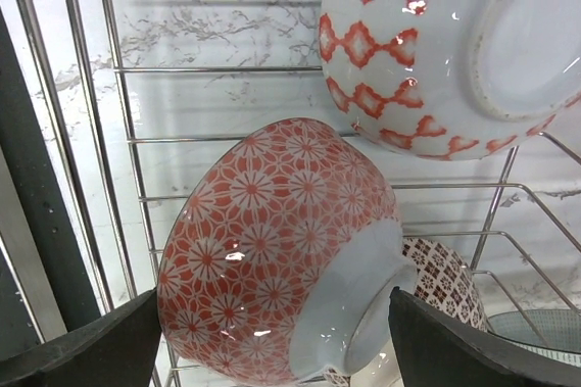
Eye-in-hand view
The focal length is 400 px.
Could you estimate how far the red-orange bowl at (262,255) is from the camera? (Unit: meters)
0.12 m

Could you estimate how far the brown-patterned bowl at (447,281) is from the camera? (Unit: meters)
0.21 m

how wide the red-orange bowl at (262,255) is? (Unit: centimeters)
8 cm

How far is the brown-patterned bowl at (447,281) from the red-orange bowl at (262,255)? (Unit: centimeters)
13 cm

